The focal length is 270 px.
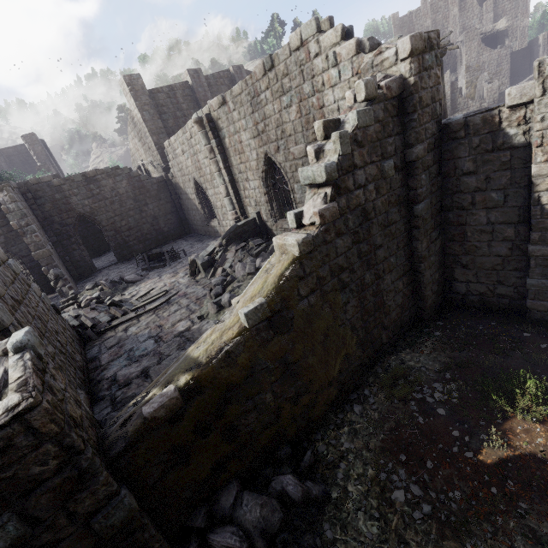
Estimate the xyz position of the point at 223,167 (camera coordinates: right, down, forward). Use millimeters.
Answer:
(-2545, -5416, 13922)

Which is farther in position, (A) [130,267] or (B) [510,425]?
(A) [130,267]

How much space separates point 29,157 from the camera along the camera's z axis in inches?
1533

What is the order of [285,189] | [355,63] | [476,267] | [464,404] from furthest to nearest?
[285,189] > [476,267] > [355,63] > [464,404]

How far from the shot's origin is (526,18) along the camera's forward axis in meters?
46.8

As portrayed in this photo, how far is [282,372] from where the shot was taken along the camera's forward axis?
5.68 meters

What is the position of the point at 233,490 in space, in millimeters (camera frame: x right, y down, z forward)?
(-746, 3964, 5023)

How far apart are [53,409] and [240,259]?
9318 mm

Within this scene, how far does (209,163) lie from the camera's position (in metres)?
15.6

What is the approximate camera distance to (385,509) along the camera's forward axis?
15.9 ft

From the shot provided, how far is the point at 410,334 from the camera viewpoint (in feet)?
28.0

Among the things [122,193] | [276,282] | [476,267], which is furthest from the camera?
[122,193]

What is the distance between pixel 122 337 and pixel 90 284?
703 cm

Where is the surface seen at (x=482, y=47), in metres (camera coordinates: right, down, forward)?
(33.34, -36.21, 43.81)

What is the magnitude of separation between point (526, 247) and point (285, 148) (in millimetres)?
8091

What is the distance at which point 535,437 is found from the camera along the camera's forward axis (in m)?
5.21

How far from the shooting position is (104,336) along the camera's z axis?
9836 millimetres

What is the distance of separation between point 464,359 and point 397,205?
14.5ft

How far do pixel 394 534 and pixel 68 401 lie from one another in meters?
5.51

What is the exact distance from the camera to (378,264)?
23.5ft

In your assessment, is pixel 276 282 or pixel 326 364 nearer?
pixel 276 282

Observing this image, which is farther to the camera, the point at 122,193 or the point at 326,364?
the point at 122,193

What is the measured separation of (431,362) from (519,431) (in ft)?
7.25
